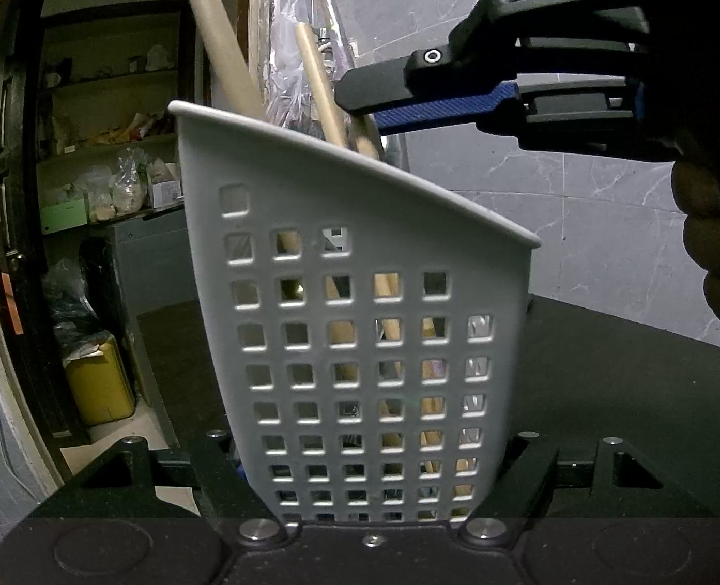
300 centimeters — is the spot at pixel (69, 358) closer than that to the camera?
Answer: yes
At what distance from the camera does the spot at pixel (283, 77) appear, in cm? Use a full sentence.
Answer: Seen from the camera, the spot at pixel (283, 77) lies at a depth of 59.4 centimeters.
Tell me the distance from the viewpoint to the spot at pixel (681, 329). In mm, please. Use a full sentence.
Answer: The estimated depth of the spot at pixel (681, 329) from the camera is 345 millimeters.
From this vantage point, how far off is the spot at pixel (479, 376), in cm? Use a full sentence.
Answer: The depth of the spot at pixel (479, 376) is 7.8 centimeters.
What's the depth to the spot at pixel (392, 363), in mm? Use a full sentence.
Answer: The spot at pixel (392, 363) lies at roughly 80 millimeters from the camera.
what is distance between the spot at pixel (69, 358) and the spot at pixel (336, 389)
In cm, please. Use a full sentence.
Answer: The Euclidean distance from the spot at pixel (69, 358) to the spot at pixel (336, 389) measures 167.1 centimeters.
